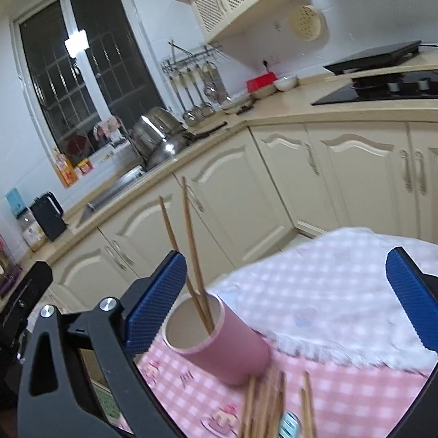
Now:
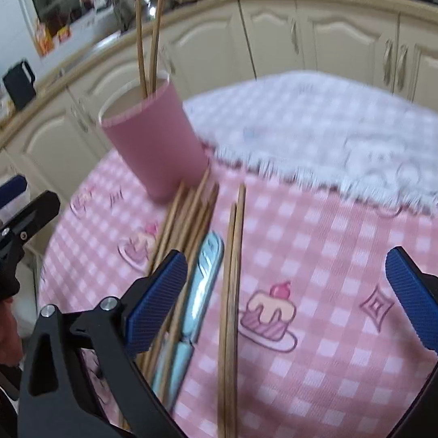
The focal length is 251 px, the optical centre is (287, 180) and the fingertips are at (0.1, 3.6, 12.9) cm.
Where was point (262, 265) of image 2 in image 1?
[332, 431]
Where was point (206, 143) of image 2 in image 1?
[262, 332]
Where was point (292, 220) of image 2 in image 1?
[352, 396]
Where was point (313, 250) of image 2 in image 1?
[372, 416]
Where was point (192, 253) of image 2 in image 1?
[274, 430]
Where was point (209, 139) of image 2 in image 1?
[264, 329]
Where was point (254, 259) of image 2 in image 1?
[325, 428]
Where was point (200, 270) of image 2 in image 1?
out of view
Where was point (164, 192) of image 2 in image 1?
[236, 381]
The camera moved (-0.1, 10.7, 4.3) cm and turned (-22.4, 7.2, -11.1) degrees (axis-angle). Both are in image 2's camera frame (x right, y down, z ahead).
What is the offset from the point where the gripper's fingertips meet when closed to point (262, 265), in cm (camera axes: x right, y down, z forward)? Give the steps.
Match in image 1: (332, 431)
Lens distortion: too large to triangulate
Depth ≈ 18.7 cm
Right of the camera ≈ -2.0 cm
Down from the camera ≈ 6.6 cm
Offset = (right, down, depth) − fingertips = (-2.0, 6.6, 18.7) − (0.1, 3.6, 12.9) = (-2.1, 3.0, 5.8) cm
Between the fingers? no
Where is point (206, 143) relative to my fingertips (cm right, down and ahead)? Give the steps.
Match in image 1: (262, 332)
Lens distortion: too large to triangulate
Depth ≈ 27.7 cm
Right of the camera ≈ -9.4 cm
Down from the camera ≈ -4.3 cm
Offset = (right, down, depth) − fingertips = (-9.4, -4.3, 27.7) − (0.1, 3.6, 12.9) = (-9.5, -7.9, 14.8) cm
Between the fingers? no
